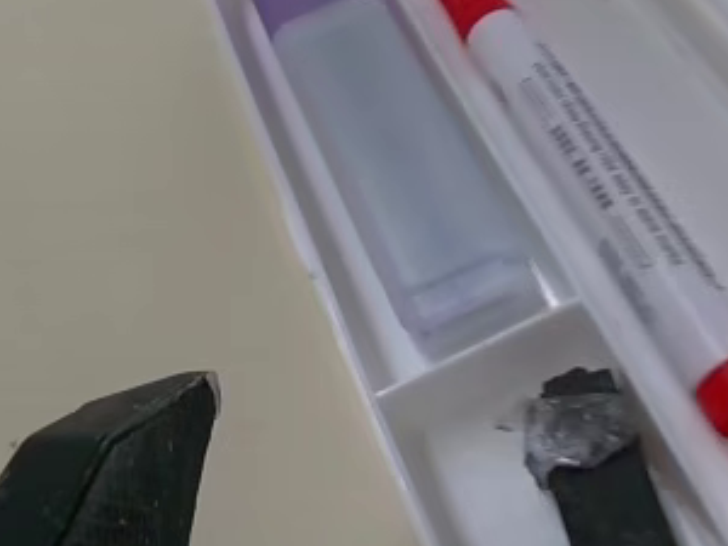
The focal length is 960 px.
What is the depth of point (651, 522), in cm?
13.3
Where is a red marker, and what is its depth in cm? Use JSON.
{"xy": [649, 253], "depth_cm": 15.5}
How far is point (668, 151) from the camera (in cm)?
17.8
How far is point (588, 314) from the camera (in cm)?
15.6
